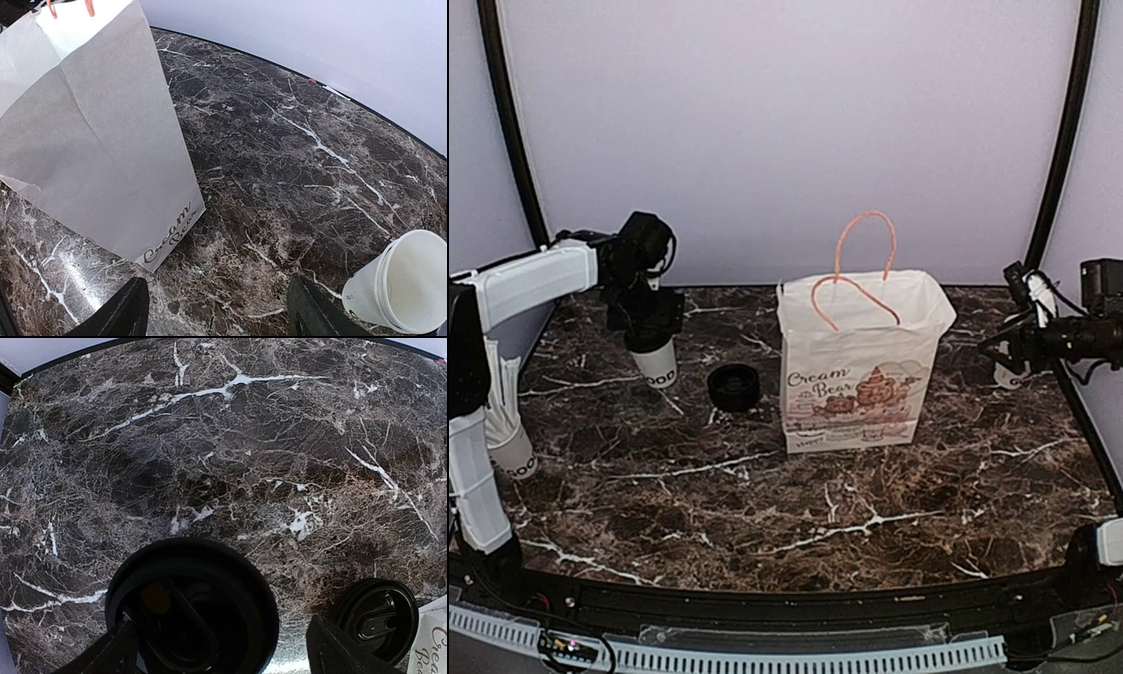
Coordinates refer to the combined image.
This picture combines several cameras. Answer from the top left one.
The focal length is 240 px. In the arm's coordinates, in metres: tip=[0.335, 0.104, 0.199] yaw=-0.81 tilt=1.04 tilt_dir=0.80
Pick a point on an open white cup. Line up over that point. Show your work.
Open white cup: at (408, 280)
Spot straight below the gripper: (231, 303)
Gap right in the picture ≈ 0.145 m
Gap up in the picture ≈ -0.008 m (measured parallel to the ground, though from here the point appears above the landing spot)
Picture right, in the arm's axes = (cos(yaw), sin(yaw)) = (cos(-0.81), sin(-0.81)) = (0.689, -0.724)
Picture up, in the arm's axes = (-sin(yaw), cos(yaw)) = (0.724, 0.689)
Move = gap right × picture right + gap up × picture up = 0.145 × (0.689, -0.724) + (-0.008) × (0.724, 0.689) = (0.094, -0.110) m
New position = tip + move = (0.335, 0.104) + (0.094, -0.110) = (0.429, -0.006) m
Distance to move = √(0.094² + (-0.110)²) = 0.145 m
Lined up already (within 0.02 m)? 0.145 ≥ 0.02, so no
